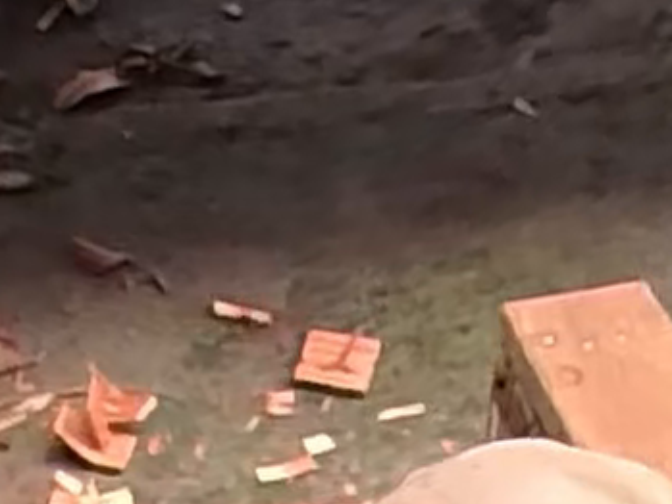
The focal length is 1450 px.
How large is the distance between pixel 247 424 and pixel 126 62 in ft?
1.61

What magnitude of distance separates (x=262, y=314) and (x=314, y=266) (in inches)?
2.88

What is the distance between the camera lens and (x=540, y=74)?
158.5 centimetres

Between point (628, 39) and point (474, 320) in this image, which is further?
point (628, 39)

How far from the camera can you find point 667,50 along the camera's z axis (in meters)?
1.59

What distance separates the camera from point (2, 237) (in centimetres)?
130.8

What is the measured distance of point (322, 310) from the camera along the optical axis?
3.913 ft

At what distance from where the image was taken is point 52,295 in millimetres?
1214

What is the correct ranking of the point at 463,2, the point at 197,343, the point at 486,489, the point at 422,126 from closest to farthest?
1. the point at 486,489
2. the point at 197,343
3. the point at 422,126
4. the point at 463,2

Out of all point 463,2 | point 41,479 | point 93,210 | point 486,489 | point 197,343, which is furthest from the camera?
point 463,2

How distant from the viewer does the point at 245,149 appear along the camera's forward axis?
141.9cm

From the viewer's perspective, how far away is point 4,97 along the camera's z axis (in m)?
1.41

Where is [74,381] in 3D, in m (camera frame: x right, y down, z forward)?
(-0.207, 0.103, 1.138)

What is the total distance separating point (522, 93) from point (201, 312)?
1.458ft

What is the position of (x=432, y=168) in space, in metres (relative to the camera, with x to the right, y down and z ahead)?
(0.090, -0.079, 1.378)

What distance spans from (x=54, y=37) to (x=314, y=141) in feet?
1.11

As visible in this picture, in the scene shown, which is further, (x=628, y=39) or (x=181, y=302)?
(x=628, y=39)

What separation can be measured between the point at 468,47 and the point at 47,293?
59.4cm

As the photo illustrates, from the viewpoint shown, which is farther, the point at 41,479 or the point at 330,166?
the point at 330,166

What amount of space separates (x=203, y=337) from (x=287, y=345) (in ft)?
0.24

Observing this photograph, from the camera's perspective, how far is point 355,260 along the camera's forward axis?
1235mm

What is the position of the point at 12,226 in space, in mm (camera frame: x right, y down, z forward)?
(-298, -24, 1322)

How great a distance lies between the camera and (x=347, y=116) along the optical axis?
57.79 inches
